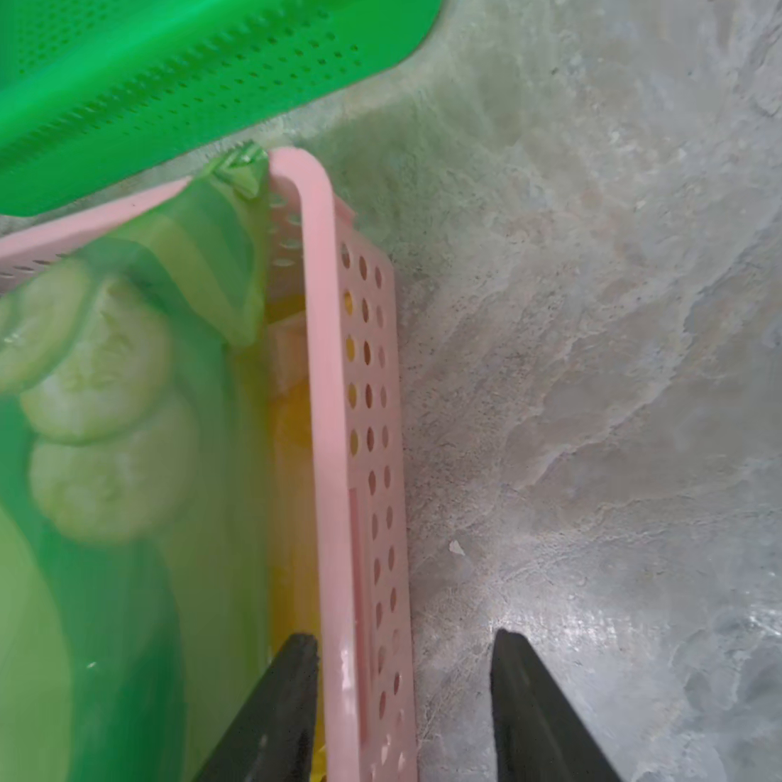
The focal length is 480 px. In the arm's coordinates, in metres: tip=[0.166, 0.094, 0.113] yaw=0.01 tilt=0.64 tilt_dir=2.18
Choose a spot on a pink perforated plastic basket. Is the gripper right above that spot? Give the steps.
Pink perforated plastic basket: at (316, 372)
Where the gripper would land: (507, 530)
Error right in the picture ≈ -0.033 m
Error up in the picture ≈ 0.053 m
Picture right, in the arm's axes = (cos(yaw), sin(yaw)) = (cos(0.01), sin(0.01)) = (1.000, 0.010)
Picture up, in the arm's axes = (-sin(yaw), cos(yaw)) = (-0.010, 1.000)
Move = error right * picture right + error up * picture up = -0.033 * (1.000, 0.010) + 0.053 * (-0.010, 1.000) = (-0.034, 0.053) m
Goal = tip + move = (0.166, 0.094) + (-0.034, 0.053) = (0.132, 0.147) m
Length of the move = sqrt((-0.034)^2 + 0.053^2) = 0.063 m
Lined up (within 0.02 m)? 0.063 >= 0.02, so no
